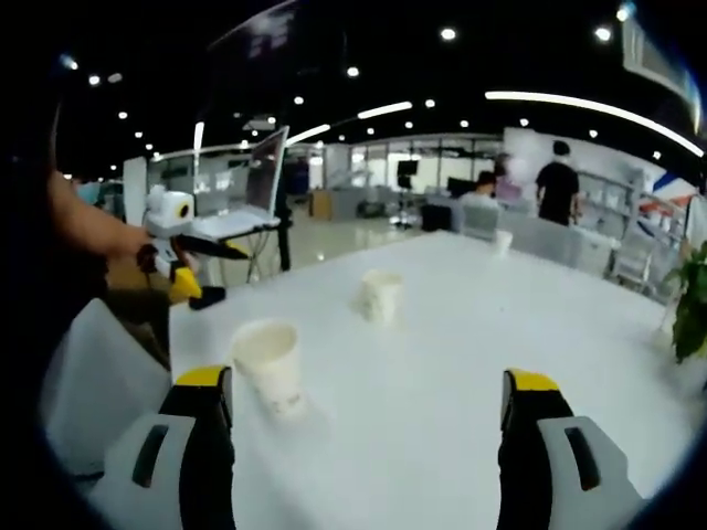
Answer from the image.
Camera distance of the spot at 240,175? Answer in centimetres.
roughly 509 centimetres

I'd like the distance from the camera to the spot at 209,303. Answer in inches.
roughly 17 inches

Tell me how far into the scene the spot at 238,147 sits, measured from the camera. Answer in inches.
roughly 190 inches

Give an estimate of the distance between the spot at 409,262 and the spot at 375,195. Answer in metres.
roughly 5.21 metres

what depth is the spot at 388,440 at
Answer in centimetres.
roughly 20 centimetres

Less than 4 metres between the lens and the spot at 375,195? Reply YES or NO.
NO

